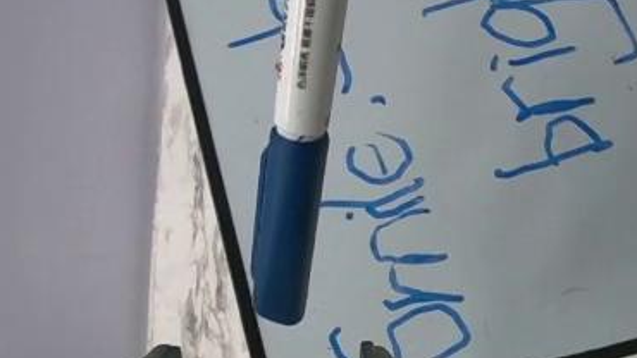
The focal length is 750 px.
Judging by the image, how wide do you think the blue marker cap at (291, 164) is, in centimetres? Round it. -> Around 1 centimetre.
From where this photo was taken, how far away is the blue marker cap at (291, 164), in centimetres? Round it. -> Around 13 centimetres.
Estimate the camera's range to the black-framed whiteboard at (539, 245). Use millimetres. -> Around 291 millimetres.
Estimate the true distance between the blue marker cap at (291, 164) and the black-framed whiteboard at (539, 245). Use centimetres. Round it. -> Around 18 centimetres.
